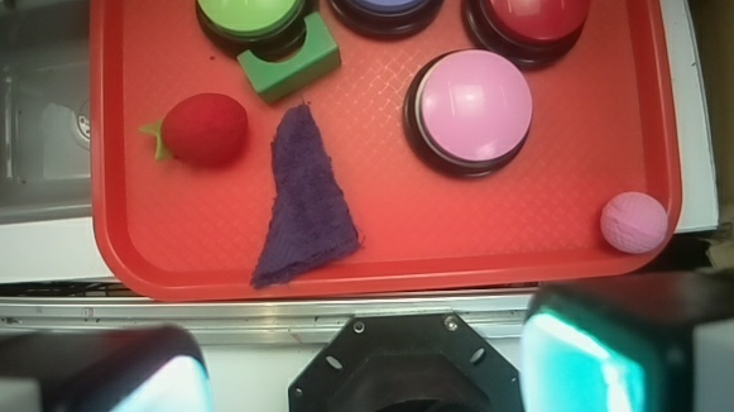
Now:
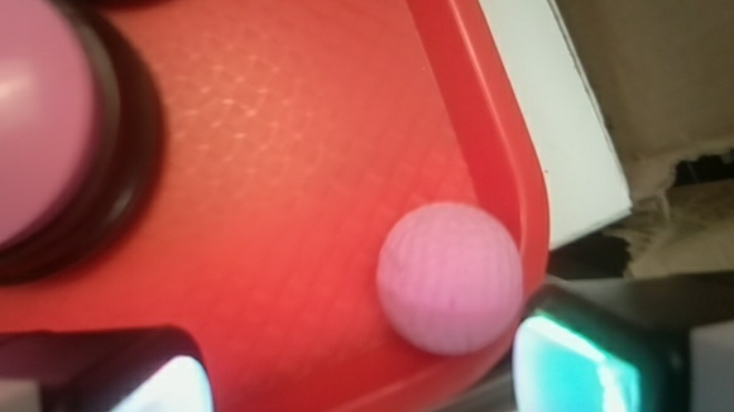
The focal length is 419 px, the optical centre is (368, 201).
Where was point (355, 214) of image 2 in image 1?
[591, 188]
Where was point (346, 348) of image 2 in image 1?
[573, 244]
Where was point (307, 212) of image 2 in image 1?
[572, 182]
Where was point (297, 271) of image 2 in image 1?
[561, 205]
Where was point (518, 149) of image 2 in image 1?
[673, 180]
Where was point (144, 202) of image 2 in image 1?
[510, 158]
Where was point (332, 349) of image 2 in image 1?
[567, 243]
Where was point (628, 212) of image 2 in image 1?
[715, 228]
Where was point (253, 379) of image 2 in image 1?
[532, 244]
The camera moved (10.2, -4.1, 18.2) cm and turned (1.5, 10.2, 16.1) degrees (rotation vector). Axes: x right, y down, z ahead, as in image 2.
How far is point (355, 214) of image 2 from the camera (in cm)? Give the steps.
Match in image 1: (591, 188)
Lens distortion: small
Without the rotation = (591, 188) rotated by (-1.5, -10.2, -16.1) degrees = (494, 152)
Parallax in x = 494 - 355 = 139 px
Pixels from centre = 494 - 368 = 126 px
Depth = (focal length * move right - pixels from centre * move ahead) / parallax = (419 * 10.2 - 126 * 18.2) / 139 = (4273.8 - 2293.2) / 139 = 1980.6 / 139 = 14.2 cm
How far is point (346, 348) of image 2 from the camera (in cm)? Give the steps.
Match in image 1: (573, 244)
Lens distortion: small
Without the rotation = (573, 244) rotated by (-1.5, -10.2, -16.1) degrees = (493, 207)
Parallax in x = 493 - 346 = 147 px
Pixels from centre = 493 - 368 = 125 px
Depth = (focal length * move right - pixels from centre * move ahead) / parallax = (419 * 10.2 - 125 * 18.2) / 147 = (4273.8 - 2275) / 147 = 1998.8 / 147 = 13.6 cm
